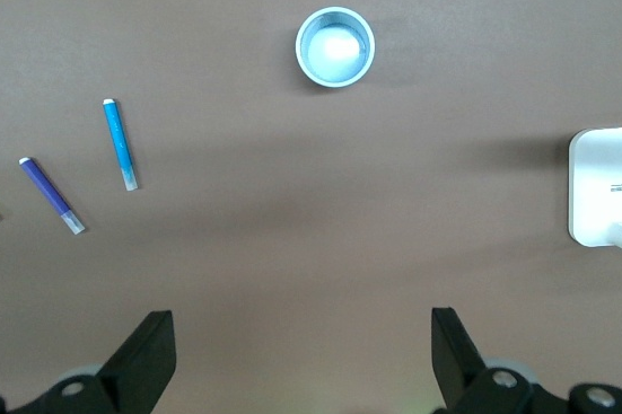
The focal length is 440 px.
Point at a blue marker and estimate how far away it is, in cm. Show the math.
Pixel: (120, 144)
Edges: (108, 100), (132, 189)
Apparent size = sqrt((132 - 108)^2 + (189 - 100)^2) = 92 px
True size ≈ 13.1 cm
Depth = focal length * true size / apparent size = 440 * 13.1 / 92 = 62.7 cm
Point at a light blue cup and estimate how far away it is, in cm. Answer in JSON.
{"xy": [334, 47], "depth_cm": 58.3}
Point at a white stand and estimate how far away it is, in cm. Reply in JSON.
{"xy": [614, 184], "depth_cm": 59.9}
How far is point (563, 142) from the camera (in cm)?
60.9
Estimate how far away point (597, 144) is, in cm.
59.2
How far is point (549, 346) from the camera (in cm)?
66.9
